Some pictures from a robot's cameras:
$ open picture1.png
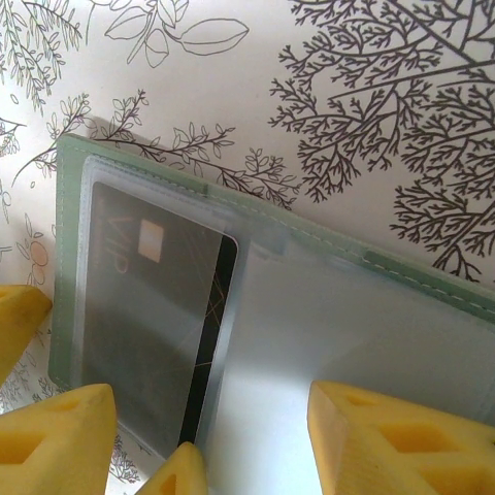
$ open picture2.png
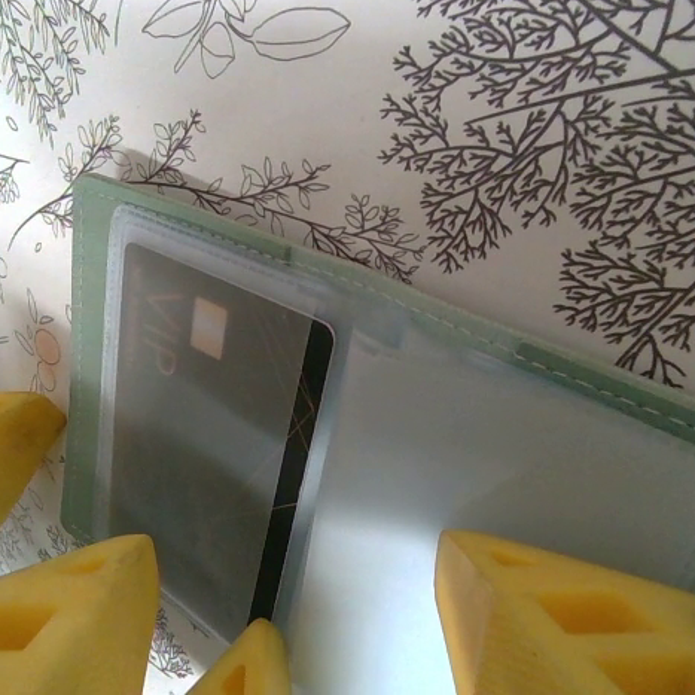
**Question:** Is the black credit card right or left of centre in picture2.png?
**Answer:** left

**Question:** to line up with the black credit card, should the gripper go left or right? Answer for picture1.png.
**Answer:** left

